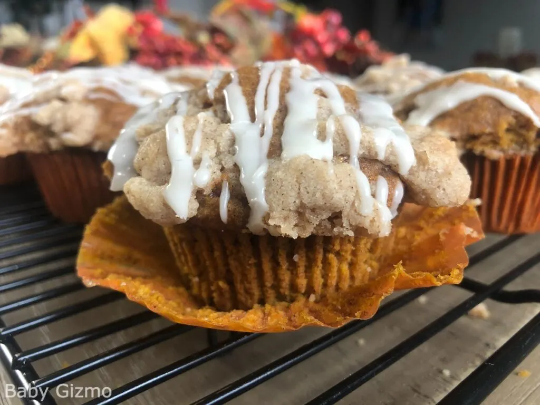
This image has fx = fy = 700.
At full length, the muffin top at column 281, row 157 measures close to 8.4 centimeters.
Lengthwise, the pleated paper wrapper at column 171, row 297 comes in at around 10.3 centimeters.
